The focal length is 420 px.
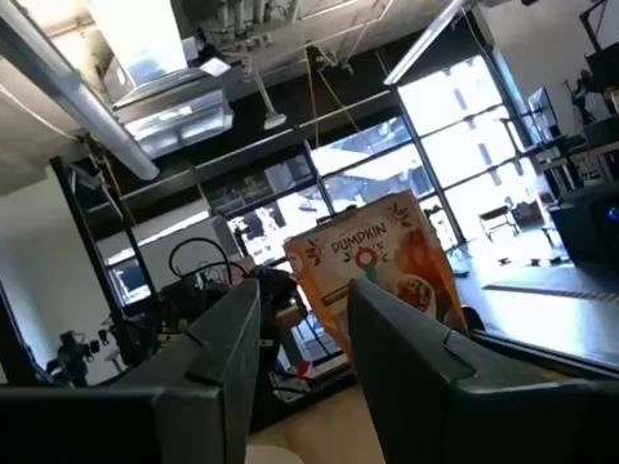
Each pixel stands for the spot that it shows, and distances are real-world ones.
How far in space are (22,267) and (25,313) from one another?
371 mm

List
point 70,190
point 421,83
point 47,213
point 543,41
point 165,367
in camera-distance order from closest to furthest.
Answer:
point 165,367, point 70,190, point 47,213, point 543,41, point 421,83

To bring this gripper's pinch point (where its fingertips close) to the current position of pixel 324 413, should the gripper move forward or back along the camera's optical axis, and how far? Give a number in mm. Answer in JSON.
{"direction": "forward", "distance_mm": 607}

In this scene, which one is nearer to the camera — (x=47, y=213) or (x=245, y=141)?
(x=47, y=213)

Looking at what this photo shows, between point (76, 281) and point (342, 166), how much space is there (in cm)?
305.7

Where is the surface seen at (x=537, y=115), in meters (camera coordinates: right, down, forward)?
(2.156, -1.111, 4.158)

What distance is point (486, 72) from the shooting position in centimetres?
503.4

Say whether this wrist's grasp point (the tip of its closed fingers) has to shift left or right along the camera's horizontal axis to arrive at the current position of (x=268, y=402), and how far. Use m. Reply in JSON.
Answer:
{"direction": "left", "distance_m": 0.077}

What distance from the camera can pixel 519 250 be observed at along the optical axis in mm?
4507

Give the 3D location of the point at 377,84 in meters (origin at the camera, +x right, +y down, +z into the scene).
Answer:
(0.785, -1.738, 5.017)

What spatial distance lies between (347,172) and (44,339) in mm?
3477

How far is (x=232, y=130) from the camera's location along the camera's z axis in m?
4.75

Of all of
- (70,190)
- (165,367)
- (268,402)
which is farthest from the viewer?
(70,190)

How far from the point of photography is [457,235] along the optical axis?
502.7 centimetres

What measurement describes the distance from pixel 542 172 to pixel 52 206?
14.485 ft

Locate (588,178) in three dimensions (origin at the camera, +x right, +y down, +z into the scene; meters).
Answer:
(2.374, -0.457, 3.761)

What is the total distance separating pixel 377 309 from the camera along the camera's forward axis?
8.9 centimetres

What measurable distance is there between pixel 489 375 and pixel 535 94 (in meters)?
4.78

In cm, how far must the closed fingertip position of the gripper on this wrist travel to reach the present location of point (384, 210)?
61.7

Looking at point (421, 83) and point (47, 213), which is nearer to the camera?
point (47, 213)

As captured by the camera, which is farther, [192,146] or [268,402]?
[192,146]

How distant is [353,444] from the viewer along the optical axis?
58.5cm

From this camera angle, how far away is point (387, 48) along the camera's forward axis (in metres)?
5.01

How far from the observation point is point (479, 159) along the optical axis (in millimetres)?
5008

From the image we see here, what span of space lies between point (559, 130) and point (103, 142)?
157.49 inches

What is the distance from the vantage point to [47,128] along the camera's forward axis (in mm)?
3277

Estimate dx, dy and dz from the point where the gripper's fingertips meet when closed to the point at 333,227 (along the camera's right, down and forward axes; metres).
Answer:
(0.036, -0.026, 0.586)
